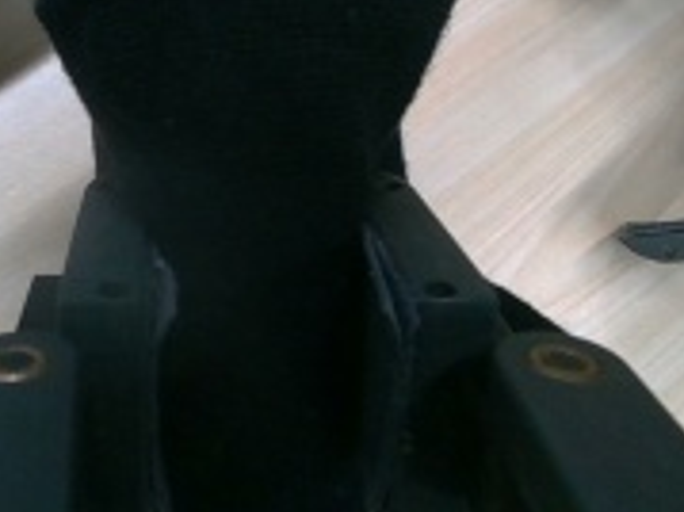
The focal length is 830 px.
Camera distance of the point at <651, 426>?
approximately 2.7 inches
what depth is the black felt pouch located at <246, 82> at
approximately 3.1 inches
Which of the point at <464, 468> or the point at <651, 215> is the shorter distance from the camera?
the point at <464, 468>
Does the camera see the point at <414, 231> at a greater distance than the point at <563, 391>?
yes
Say how far the point at <563, 391> is from the black felt pouch located at <246, 82>.
approximately 1.5 inches
What's the depth to the point at <208, 498>?
approximately 3.7 inches
Need depth of the point at <246, 341> from the camera.
approximately 3.6 inches
